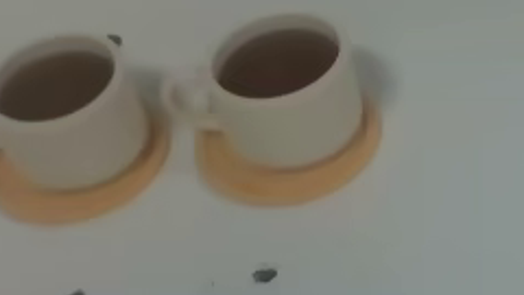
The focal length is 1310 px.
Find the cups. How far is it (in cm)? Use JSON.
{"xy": [53, 105], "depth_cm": 51.9}
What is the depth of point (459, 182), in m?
0.497
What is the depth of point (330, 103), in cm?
48.9
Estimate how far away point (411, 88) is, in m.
0.536
